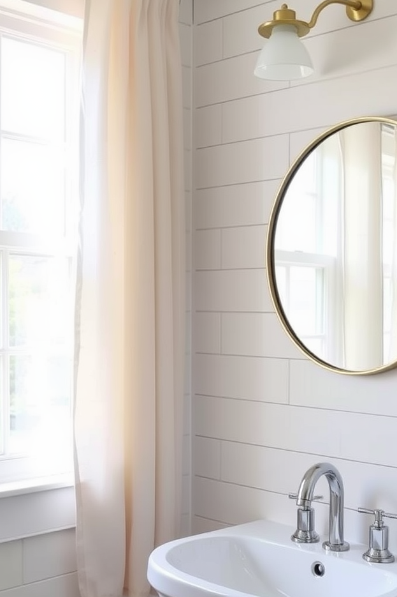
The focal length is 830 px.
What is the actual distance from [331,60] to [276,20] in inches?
9.2

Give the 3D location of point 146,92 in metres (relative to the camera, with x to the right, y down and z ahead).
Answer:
(-0.14, -0.54, 2.22)

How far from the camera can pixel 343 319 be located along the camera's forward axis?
209cm

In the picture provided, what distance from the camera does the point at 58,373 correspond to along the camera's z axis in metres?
2.27

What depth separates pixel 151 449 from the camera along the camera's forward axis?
2.17 m

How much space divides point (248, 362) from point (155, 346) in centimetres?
29

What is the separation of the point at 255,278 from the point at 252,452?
19.2 inches

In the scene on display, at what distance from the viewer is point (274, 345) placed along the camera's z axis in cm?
227

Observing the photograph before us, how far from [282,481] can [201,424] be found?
0.33 m

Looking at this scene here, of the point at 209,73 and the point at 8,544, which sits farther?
the point at 209,73

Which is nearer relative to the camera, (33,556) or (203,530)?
(33,556)

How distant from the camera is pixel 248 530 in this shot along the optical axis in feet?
7.06

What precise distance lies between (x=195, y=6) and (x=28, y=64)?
58 centimetres

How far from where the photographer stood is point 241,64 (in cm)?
238

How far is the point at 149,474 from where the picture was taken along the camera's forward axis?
2.17 metres

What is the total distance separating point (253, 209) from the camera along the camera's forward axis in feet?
7.66

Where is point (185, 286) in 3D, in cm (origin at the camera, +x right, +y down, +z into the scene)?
(-4, -3, 240)

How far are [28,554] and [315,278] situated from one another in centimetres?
102

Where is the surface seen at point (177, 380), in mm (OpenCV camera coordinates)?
(-59, 228, 2297)

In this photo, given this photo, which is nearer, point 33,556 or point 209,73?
point 33,556

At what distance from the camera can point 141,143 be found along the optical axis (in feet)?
7.24
